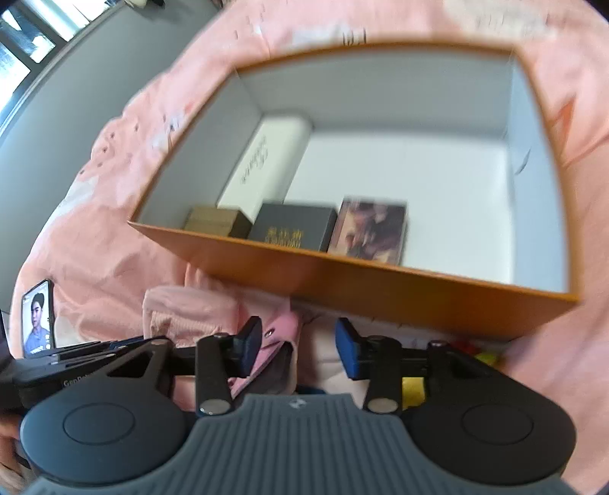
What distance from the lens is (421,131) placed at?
273 millimetres

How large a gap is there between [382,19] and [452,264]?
0.347m

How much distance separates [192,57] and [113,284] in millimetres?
653

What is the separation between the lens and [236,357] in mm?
91

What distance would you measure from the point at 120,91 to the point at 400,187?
1.570 metres

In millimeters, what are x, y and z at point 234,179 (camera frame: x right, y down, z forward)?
(-73, -87, 308)

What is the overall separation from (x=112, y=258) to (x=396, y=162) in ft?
1.089

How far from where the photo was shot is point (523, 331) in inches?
5.10

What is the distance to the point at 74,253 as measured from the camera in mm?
276

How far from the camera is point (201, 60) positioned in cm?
43.4

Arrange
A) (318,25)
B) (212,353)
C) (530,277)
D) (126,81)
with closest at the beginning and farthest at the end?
(212,353)
(530,277)
(318,25)
(126,81)

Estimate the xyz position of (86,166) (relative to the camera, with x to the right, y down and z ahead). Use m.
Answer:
(-0.446, -0.189, 0.454)

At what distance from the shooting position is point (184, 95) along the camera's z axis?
16.85 inches

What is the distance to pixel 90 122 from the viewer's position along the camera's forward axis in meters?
1.018

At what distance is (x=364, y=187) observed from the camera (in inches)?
10.93

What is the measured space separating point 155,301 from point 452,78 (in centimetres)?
33.9

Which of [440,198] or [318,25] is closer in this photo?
[440,198]

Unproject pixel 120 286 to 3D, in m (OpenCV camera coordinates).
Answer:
(-0.196, 0.033, 0.267)

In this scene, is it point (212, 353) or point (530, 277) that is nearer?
point (212, 353)

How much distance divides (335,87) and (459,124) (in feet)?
0.449

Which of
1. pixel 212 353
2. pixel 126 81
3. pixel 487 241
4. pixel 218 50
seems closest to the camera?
pixel 212 353

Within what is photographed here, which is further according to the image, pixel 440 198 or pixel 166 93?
pixel 166 93

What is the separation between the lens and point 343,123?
31.0 cm
